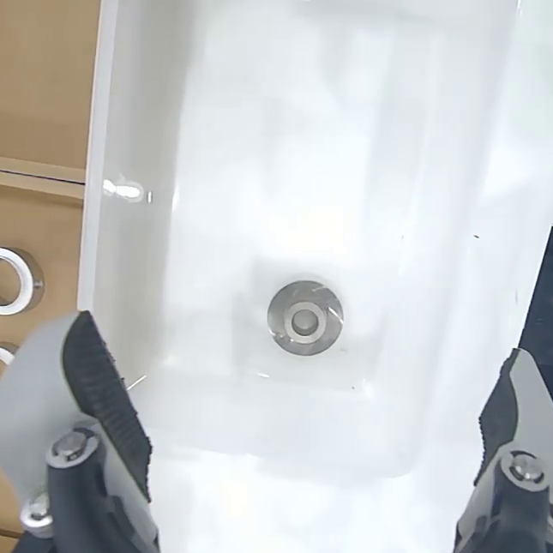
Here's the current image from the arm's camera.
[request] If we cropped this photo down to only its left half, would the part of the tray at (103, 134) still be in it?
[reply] yes
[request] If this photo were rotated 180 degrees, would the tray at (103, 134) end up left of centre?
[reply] no
